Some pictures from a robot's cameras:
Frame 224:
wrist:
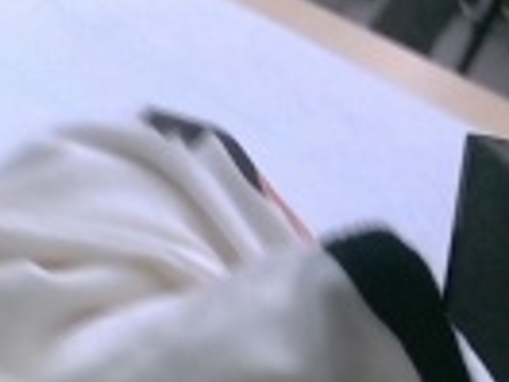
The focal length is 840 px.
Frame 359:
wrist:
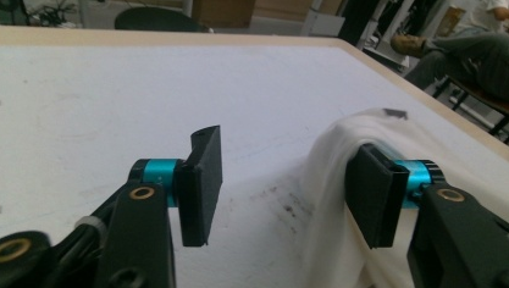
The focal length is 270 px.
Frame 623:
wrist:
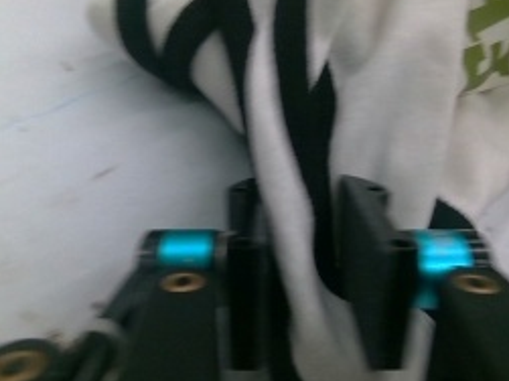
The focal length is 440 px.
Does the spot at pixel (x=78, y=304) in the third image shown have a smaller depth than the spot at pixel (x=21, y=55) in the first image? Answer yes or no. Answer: yes
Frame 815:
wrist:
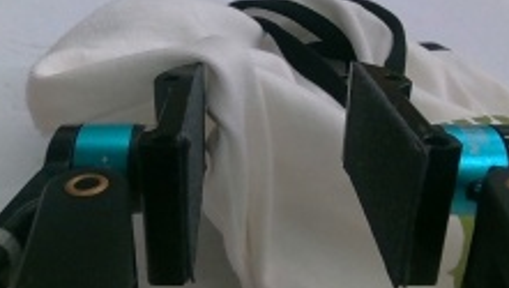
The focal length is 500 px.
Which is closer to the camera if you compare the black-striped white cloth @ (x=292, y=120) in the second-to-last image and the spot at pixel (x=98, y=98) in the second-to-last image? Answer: black-striped white cloth @ (x=292, y=120) in the second-to-last image
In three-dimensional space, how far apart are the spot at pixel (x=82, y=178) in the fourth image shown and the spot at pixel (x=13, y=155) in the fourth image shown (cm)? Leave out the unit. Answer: 10.3
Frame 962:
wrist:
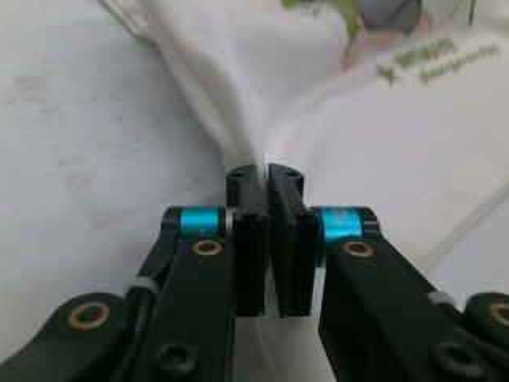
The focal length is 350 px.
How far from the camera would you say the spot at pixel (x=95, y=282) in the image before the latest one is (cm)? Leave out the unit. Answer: 5.6
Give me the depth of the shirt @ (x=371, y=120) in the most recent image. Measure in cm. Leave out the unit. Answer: 16.8
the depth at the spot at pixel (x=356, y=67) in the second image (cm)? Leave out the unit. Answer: 47.4
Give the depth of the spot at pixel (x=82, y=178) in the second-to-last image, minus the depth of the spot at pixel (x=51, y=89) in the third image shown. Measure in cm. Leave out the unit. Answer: -5.7
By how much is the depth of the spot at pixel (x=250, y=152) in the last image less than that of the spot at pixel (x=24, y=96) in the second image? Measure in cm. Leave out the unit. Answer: 9.2
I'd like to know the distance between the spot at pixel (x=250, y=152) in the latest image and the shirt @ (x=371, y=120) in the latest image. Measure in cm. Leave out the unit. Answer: 7.8
